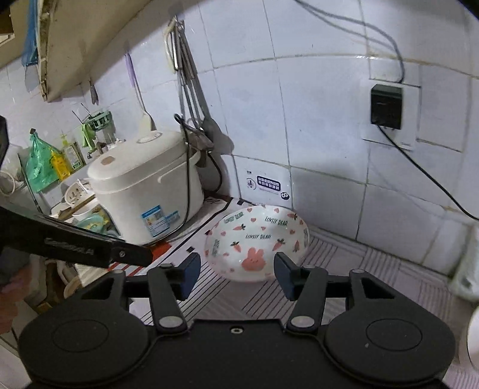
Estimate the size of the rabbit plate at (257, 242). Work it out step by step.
Actual size ~ 20.0 cm
Edge pixels: (209, 264), (305, 222)
Size in pixels = sqrt((305 - 209)**2 + (264 - 222)**2) = 105 px
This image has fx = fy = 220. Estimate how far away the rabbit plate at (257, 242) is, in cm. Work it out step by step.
Depth = focal length * actual size / size in pixels = 220 * 20.0 / 105 = 41.9 cm
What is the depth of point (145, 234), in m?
0.460
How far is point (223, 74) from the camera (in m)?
0.385
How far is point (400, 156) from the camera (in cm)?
25.2
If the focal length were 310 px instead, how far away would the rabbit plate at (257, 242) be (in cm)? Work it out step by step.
Depth = focal length * actual size / size in pixels = 310 * 20.0 / 105 = 59.0 cm
